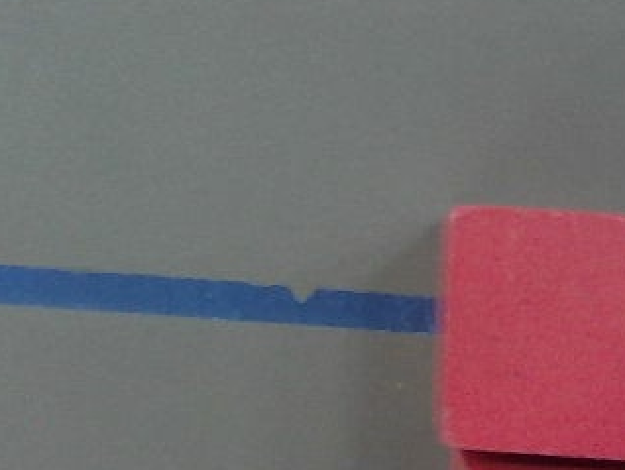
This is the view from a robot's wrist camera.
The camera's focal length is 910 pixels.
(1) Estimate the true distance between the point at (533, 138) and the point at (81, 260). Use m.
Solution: 0.123m
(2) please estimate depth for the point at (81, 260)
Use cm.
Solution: 24.6cm
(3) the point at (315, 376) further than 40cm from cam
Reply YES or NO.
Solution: NO
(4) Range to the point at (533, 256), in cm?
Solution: 18.9cm
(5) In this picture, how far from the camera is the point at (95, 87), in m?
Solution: 0.247m
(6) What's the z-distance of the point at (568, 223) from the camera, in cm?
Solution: 18.9cm
